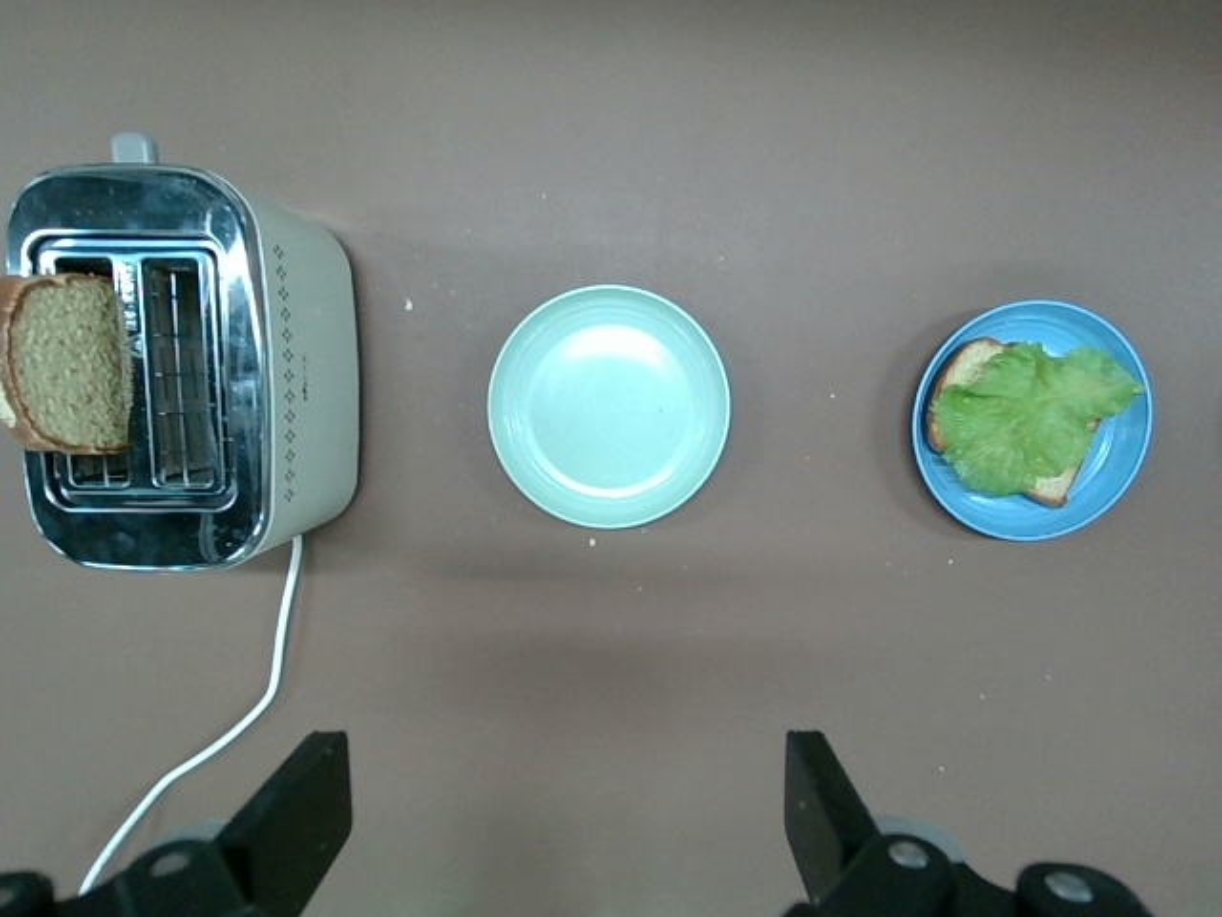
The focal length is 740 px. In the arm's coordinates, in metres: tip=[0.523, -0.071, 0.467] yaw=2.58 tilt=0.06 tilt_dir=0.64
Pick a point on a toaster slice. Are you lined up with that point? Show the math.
Toaster slice: at (67, 360)
Going straight down, the gripper lands at: (617, 460)
Offset right in the picture: about -0.318 m
Offset up in the picture: about 0.091 m
Picture right, in the arm's axes = (cos(yaw), sin(yaw)) = (cos(2.58), sin(2.58)) = (-0.846, 0.533)
Picture up, in the arm's axes = (-sin(yaw), cos(yaw)) = (-0.533, -0.846)
Move = offset right * picture right + offset up * picture up = -0.318 * (-0.846, 0.533) + 0.091 * (-0.533, -0.846) = (0.221, -0.246) m
New position = tip + move = (0.523, -0.071) + (0.221, -0.246) = (0.744, -0.317) m
Length of the move = sqrt(0.221^2 + (-0.246)^2) = 0.331 m
Lined up (within 0.02 m)? 0.331 >= 0.02, so no
